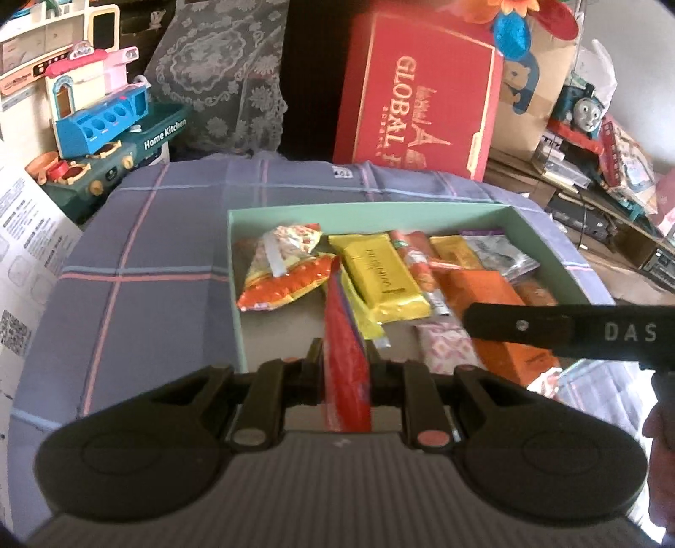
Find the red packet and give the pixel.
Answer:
(346,363)

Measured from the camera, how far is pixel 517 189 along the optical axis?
0.74 meters

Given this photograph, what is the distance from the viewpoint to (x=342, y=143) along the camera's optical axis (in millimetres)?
607

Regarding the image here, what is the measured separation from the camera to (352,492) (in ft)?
0.15

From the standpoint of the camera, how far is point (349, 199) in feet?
1.42

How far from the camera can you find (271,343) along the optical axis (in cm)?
25.6

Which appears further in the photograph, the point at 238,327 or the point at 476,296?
the point at 238,327

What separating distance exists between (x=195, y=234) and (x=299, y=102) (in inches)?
23.62

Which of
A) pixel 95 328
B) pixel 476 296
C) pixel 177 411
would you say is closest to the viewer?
pixel 177 411

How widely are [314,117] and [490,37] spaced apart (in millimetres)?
508

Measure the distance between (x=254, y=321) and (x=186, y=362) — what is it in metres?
0.07

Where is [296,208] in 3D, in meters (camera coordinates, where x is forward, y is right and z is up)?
(0.303, -0.043, 0.060)

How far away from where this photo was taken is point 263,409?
70 millimetres

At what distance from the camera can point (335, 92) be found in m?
0.72

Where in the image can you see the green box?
(241, 270)

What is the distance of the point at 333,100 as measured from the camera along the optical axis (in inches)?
28.90

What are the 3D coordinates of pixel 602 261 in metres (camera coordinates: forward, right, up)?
(0.851, 0.961, 0.032)

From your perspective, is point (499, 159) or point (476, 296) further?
point (499, 159)

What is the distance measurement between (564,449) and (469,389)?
36mm
